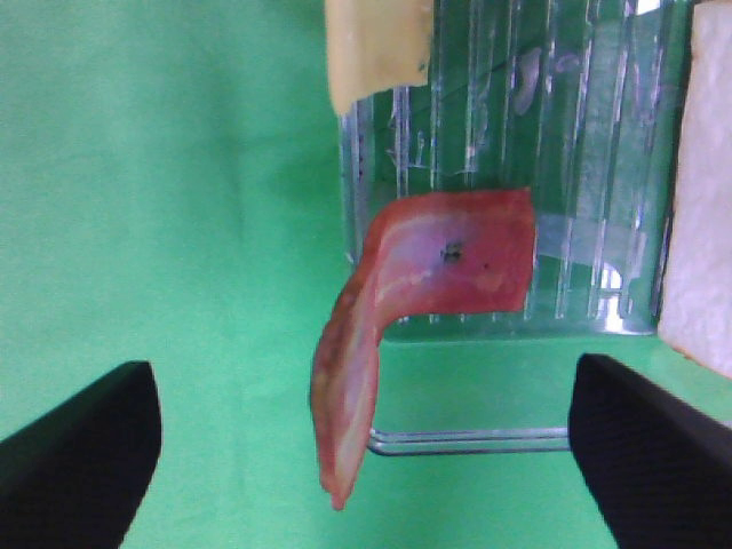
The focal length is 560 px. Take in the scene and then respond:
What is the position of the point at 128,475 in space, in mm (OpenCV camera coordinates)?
(-44, 42, 106)

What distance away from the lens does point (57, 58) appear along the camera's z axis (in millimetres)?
170

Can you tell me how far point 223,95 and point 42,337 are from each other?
0.110m

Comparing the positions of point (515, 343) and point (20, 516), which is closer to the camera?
point (20, 516)

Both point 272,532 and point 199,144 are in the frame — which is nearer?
point 199,144

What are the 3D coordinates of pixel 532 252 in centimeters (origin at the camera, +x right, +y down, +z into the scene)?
(5.5, 0.1, 18.5)

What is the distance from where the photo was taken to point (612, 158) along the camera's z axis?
181 mm

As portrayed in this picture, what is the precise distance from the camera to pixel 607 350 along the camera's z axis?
8.16 inches

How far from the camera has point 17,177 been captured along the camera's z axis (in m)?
0.182

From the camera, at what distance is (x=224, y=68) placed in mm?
171

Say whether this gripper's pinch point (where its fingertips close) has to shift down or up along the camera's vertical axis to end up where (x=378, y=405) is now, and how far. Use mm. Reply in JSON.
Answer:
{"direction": "down", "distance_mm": 28}

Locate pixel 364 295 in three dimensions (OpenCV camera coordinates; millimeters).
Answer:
(0, 10, 125)

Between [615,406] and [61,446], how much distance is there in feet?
0.302

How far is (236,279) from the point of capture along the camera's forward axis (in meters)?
0.196

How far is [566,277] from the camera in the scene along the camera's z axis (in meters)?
0.194

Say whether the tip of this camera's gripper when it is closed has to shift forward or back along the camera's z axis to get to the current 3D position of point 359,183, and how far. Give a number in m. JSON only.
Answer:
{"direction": "forward", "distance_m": 0.062}

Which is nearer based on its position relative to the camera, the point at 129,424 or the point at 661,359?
the point at 129,424

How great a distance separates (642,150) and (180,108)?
0.145 m

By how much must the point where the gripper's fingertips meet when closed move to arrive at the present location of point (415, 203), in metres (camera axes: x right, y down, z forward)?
(0.017, -0.047, 0.059)

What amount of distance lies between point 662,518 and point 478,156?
11.6 centimetres

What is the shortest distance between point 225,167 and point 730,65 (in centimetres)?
14.7

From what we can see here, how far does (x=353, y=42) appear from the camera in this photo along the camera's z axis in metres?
0.116

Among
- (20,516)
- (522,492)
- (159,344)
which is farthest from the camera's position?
(522,492)

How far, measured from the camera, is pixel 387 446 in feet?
0.541

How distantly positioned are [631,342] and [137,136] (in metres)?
0.184

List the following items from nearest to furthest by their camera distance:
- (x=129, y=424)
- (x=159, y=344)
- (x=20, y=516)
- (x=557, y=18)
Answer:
(x=20, y=516), (x=129, y=424), (x=557, y=18), (x=159, y=344)

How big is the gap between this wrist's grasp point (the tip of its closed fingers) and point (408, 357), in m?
0.089
